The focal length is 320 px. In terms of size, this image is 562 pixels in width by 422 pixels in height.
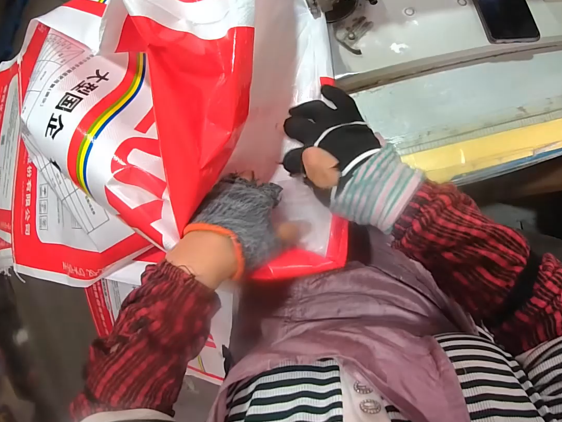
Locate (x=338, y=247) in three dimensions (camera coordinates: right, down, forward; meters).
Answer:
(0.060, 0.039, 0.329)

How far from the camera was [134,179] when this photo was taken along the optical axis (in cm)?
30.0

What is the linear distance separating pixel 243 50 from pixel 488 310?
1.050 feet

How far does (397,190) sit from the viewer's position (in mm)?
258

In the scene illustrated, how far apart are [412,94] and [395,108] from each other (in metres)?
0.030

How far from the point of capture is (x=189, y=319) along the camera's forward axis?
251mm

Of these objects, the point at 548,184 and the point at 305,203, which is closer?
the point at 305,203

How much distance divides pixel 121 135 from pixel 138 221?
0.097 metres

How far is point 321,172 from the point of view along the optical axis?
282 millimetres

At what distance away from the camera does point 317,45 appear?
13.60 inches

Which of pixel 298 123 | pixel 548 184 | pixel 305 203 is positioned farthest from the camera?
pixel 548 184

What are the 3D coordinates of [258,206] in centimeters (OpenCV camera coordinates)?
(-2.2, -0.4, 30.8)

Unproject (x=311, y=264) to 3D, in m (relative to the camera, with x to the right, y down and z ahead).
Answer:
(0.029, 0.053, 0.310)

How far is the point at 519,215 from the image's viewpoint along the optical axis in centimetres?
90.2

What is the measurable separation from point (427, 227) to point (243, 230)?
15.9 cm

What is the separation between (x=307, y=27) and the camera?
35.6cm

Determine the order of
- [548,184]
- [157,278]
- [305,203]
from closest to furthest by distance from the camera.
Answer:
[157,278]
[305,203]
[548,184]

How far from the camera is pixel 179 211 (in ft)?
0.951

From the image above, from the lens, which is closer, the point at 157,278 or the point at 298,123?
the point at 157,278

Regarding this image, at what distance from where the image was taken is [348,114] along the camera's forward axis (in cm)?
30.7

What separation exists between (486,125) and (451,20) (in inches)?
5.69

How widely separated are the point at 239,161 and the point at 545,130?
0.414 meters

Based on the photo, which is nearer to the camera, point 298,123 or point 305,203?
point 298,123
